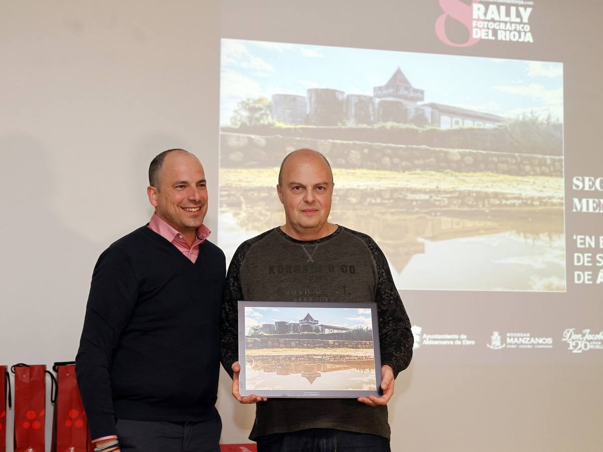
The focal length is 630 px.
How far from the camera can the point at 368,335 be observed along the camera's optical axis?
6.85ft

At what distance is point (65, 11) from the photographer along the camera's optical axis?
146 inches

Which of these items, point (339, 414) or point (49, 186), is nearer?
point (339, 414)

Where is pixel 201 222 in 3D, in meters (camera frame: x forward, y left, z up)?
(2.25, 0.36, 0.01)

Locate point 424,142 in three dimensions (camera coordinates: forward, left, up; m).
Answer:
(3.97, -0.78, 0.53)

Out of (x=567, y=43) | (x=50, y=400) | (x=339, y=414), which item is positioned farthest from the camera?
(x=567, y=43)

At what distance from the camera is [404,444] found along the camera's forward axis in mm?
3833

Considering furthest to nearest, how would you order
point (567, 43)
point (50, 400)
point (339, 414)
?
point (567, 43) → point (50, 400) → point (339, 414)

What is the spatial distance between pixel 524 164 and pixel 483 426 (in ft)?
5.52

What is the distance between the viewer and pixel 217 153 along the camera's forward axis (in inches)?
149

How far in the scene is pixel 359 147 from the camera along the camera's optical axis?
3909 mm

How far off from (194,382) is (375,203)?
2065 mm

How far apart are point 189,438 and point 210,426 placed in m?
0.11

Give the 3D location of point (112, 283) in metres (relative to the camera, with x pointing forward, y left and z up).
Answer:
(2.07, 0.62, -0.19)

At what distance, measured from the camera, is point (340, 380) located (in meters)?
2.03

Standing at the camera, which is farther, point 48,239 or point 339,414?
point 48,239

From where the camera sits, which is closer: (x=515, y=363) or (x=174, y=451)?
(x=174, y=451)

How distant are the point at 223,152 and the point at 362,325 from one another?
1.99 m

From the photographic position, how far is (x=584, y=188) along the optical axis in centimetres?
410

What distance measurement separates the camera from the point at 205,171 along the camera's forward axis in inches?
147

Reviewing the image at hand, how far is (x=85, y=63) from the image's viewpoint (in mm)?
3711

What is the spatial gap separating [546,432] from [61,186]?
10.8ft

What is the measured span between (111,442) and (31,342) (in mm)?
1846
